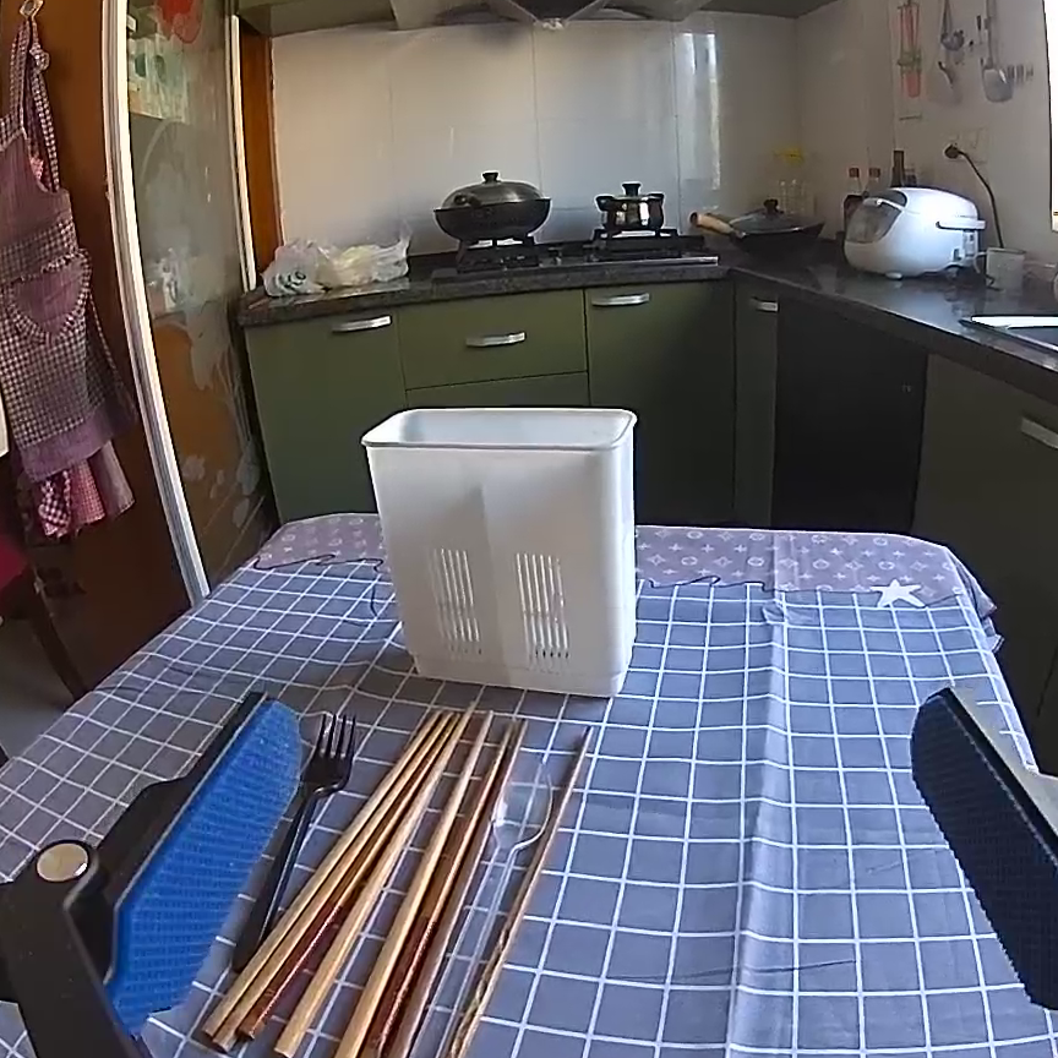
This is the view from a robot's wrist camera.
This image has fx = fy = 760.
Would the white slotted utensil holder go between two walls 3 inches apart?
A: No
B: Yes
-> A
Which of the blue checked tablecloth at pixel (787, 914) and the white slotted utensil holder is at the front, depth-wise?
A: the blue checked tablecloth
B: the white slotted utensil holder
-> A
